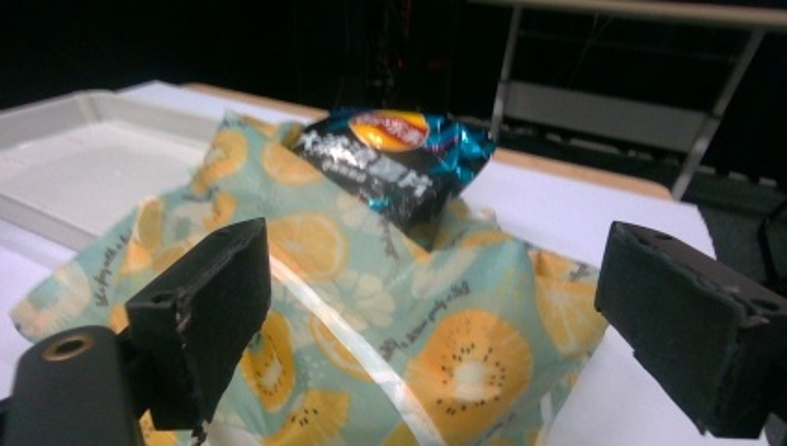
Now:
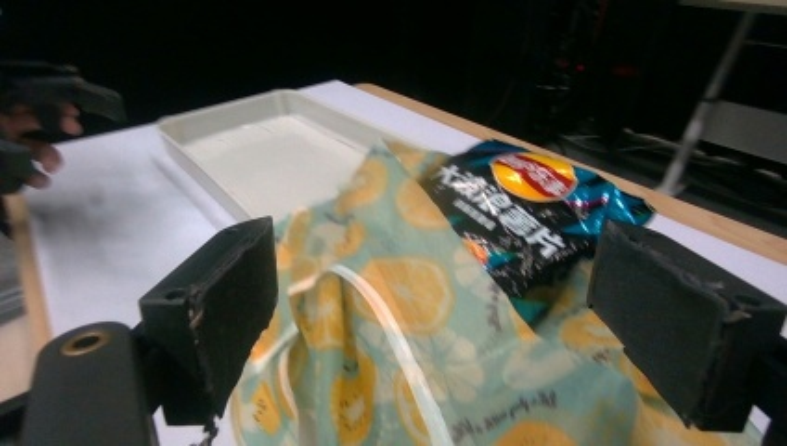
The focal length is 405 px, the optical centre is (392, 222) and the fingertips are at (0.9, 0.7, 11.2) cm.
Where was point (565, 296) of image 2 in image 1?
[441, 231]
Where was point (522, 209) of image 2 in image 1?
[388, 159]
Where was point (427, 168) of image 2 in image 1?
[287, 135]
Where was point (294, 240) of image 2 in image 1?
[147, 232]
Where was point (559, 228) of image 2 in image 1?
[425, 170]
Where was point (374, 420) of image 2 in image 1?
[297, 368]
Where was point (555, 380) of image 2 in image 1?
[463, 271]
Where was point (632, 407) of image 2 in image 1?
[529, 269]
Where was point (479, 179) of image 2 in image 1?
[342, 139]
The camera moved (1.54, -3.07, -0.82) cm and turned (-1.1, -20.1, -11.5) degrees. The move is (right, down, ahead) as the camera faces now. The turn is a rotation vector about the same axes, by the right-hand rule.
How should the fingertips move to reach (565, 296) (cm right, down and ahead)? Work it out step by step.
Same point in image 1: (441, 231)
Lens distortion: small
Corrected for the turn = (441, 231) rotated by (1.1, 20.1, 11.5) degrees = (595, 250)
Shift in y = 250 - 296 = -46 px
Pixels from centre = 250 - 222 = 28 px
Depth = (focal length * move down - pixels from centre * move ahead) / shift = (405 * (-3.07) - 28 * (-0.82)) / (-46) = (-1243.35 - (-22.96)) / (-46) = -1220.39 / (-46) = 26.5 cm
Right of the camera = (x - centre x) * depth / focal length = (565 - 392) * 26.5 / 405 = 11.3 cm
Down from the camera = (y - centre y) * depth / focal length = (296 - 222) * 26.5 / 405 = 4.8 cm
Offset = (right, down, depth) - fingertips = (11.3, 4.8, 26.5) - (0.9, 0.7, 11.2) = (10.4, 4.1, 15.3) cm
Between the fingers? no
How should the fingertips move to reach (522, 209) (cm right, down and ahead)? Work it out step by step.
Same point in image 1: (388, 159)
Lens distortion: small
Corrected for the turn = (388, 159) rotated by (1.1, 20.1, 11.5) degrees = (550, 162)
Shift in y = 162 - 209 = -47 px
Pixels from centre = 162 - 222 = -60 px
Depth = (focal length * move down - pixels from centre * move ahead) / shift = (405 * (-3.07) - (-60) * (-0.82)) / (-47) = (-1243.35 - 49.2) / (-47) = -1292.55 / (-47) = 27.5 cm
Right of the camera = (x - centre x) * depth / focal length = (522 - 392) * 27.5 / 405 = 8.8 cm
Down from the camera = (y - centre y) * depth / focal length = (209 - 222) * 27.5 / 405 = -0.9 cm
Offset = (right, down, depth) - fingertips = (8.8, -0.9, 27.5) - (0.9, 0.7, 11.2) = (7.9, -1.6, 16.3) cm
Between the fingers? no
